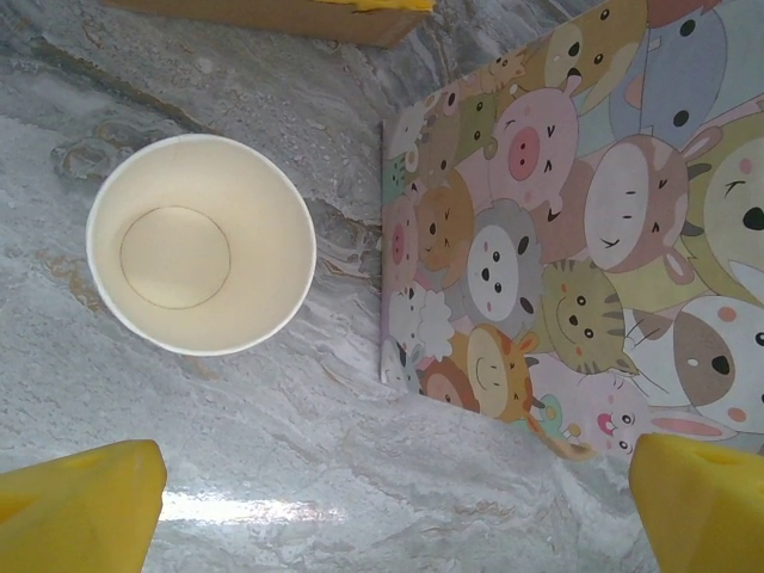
1. Would the hand remain short of the cup near 201,260 following a 0.09 m forward move along its axis? (Y/N)
Y
2. Align with the cup near 201,260: left or right?
left
